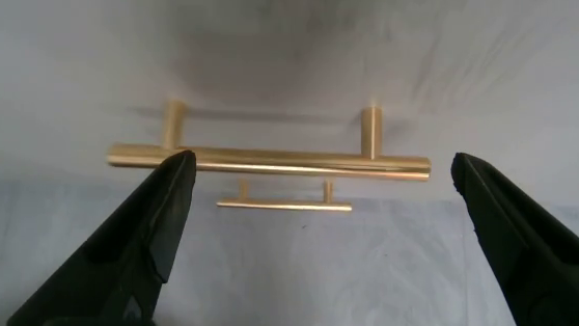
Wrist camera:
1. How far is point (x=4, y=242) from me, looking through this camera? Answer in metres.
0.561 metres from the camera.
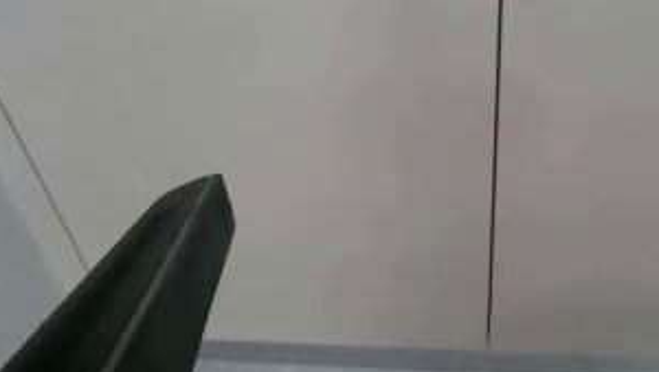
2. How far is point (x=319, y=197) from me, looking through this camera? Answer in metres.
0.614 metres from the camera.
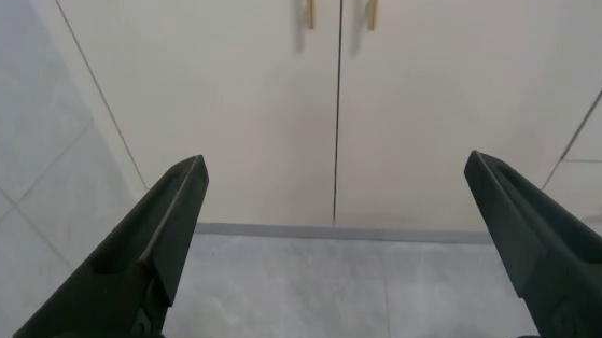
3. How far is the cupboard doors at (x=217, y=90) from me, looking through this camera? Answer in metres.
0.567 metres from the camera.
